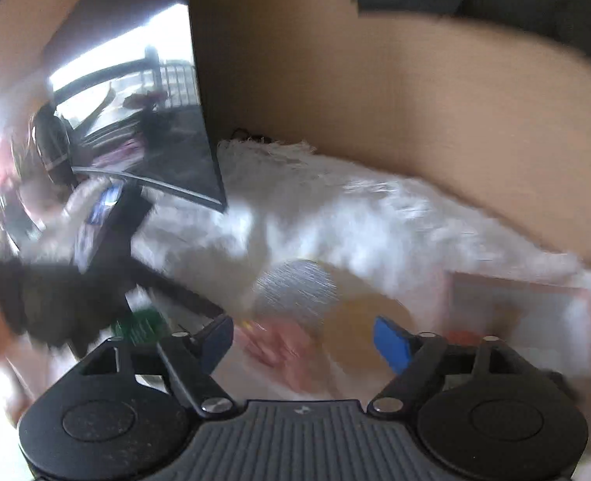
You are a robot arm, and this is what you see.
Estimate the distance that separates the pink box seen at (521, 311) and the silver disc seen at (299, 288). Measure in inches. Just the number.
11.0

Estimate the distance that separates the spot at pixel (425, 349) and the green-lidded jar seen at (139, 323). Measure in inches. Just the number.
11.0

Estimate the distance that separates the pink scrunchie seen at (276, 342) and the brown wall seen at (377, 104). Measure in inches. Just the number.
11.3

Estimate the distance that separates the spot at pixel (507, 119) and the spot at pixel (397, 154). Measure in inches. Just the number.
5.8

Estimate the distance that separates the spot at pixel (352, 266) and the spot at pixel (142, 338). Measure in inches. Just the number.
9.9

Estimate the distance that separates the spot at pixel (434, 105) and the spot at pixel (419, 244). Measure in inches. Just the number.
6.3

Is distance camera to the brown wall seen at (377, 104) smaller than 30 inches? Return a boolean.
True

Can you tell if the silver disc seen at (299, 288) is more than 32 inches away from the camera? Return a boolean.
False

